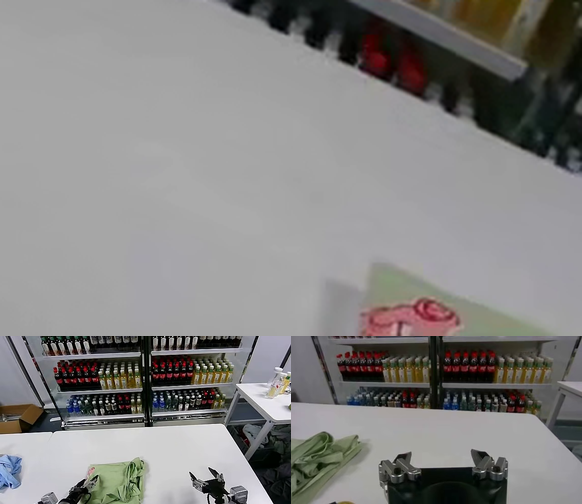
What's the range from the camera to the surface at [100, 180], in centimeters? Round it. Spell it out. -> thirty centimetres
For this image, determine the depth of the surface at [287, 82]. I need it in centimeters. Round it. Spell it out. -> forty-seven centimetres
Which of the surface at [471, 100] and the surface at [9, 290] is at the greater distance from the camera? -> the surface at [471, 100]
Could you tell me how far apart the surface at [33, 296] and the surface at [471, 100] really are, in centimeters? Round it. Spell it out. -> one hundred twenty-eight centimetres
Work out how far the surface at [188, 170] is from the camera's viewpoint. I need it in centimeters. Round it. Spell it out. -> thirty-three centimetres
